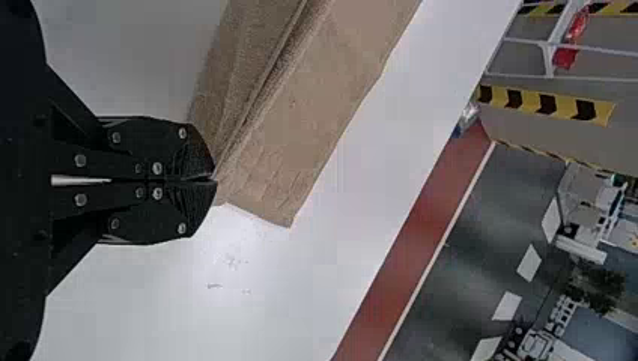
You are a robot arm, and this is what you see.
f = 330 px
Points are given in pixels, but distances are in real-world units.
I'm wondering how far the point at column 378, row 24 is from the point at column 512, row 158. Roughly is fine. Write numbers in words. three hundred sixty-eight centimetres
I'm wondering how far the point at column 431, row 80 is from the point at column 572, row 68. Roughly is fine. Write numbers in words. one hundred ninety-seven centimetres
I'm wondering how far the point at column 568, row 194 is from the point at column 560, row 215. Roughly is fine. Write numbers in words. one hundred twenty-four centimetres
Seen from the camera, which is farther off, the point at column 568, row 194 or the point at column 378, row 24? the point at column 568, row 194
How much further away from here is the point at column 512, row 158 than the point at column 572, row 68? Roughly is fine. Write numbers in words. one hundred sixty centimetres
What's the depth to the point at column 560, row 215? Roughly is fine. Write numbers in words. six hundred eighty-two centimetres
